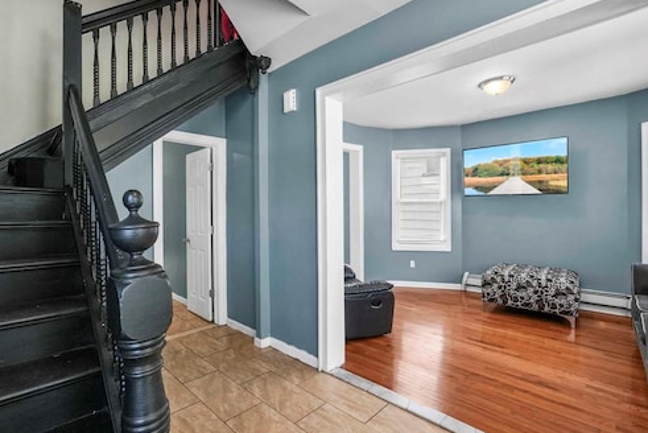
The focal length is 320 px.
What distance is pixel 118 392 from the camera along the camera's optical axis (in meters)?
1.07

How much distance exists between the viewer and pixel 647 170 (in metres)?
4.06

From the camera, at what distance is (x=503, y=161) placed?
4.99 metres

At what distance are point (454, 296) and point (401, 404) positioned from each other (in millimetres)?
3136

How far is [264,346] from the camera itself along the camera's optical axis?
2973 mm

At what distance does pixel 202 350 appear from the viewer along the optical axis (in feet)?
9.43

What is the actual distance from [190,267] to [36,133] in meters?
2.08

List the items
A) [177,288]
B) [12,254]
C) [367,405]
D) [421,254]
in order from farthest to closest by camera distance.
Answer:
[421,254]
[177,288]
[367,405]
[12,254]

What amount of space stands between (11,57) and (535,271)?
5.73 metres

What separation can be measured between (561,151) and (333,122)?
3626 millimetres

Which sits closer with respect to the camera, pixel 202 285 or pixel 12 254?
pixel 12 254

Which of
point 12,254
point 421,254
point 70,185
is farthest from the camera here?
point 421,254

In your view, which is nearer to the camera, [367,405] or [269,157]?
[367,405]

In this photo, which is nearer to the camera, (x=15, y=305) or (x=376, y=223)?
(x=15, y=305)

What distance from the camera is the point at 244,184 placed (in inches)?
127

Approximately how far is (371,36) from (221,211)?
2.23m

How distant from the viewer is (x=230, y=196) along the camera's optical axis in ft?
11.3

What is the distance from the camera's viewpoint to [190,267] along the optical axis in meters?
3.92

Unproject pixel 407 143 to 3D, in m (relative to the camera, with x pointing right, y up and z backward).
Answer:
(1.35, 1.23, -5.59)

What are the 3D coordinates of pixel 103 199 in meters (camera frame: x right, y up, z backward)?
(-0.75, 0.06, -1.04)

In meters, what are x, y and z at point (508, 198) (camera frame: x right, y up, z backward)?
(2.65, 0.27, -5.02)

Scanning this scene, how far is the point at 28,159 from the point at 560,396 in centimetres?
382

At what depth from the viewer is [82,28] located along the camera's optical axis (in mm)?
1828
